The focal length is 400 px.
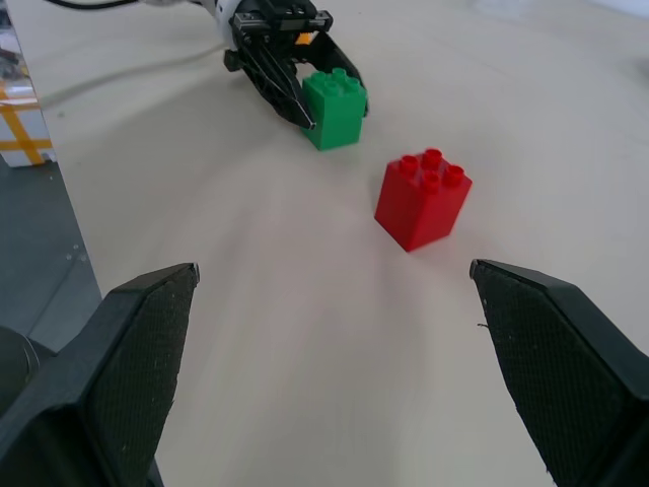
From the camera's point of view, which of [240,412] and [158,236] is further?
[158,236]

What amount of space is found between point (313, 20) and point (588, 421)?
0.992 feet

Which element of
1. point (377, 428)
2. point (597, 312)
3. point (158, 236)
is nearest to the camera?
point (597, 312)

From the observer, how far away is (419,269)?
0.701 ft

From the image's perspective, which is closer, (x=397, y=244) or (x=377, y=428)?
(x=377, y=428)

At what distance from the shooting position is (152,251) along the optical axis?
0.215 m

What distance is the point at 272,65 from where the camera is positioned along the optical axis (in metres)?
0.275

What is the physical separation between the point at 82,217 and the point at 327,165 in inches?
6.11

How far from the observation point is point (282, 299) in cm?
19.4

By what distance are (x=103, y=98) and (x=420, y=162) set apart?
0.269 metres

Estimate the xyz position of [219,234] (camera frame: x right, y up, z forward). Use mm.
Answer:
(-56, 5, 224)

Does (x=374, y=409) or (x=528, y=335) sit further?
(x=374, y=409)

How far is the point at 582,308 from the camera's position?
0.069 meters

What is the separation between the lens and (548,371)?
7.1 centimetres

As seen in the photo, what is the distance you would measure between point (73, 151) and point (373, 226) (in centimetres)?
21.2

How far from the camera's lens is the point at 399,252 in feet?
0.730

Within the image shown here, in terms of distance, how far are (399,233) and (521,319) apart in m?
0.145

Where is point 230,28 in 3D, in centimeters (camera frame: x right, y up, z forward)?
(-6.5, 15.6, 29.0)

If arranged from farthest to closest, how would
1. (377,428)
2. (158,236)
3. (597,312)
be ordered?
(158,236), (377,428), (597,312)

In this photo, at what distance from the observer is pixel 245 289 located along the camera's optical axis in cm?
19.7

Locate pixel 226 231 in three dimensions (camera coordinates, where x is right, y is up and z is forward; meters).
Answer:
(-0.052, 0.006, 0.226)

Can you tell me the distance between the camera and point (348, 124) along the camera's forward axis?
0.276 metres

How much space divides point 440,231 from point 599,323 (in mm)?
159
